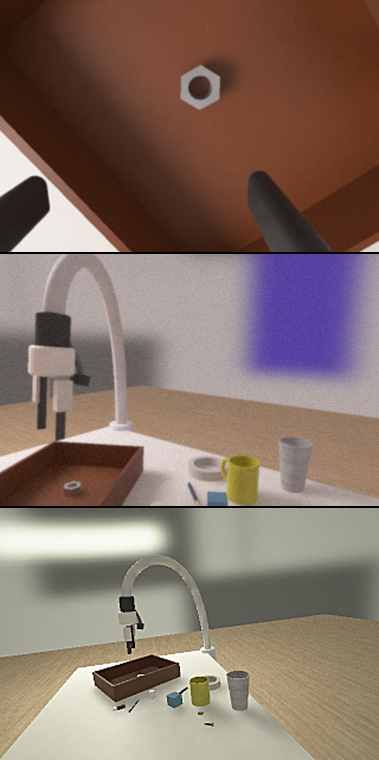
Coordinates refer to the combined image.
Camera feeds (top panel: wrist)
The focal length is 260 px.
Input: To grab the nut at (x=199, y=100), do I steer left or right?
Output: The side of the gripper that the nut at (x=199, y=100) is on is the right.
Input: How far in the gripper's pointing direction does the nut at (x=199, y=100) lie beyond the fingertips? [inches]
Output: The forward distance from the fingertips along the tool axis to the nut at (x=199, y=100) is 4.5 in.
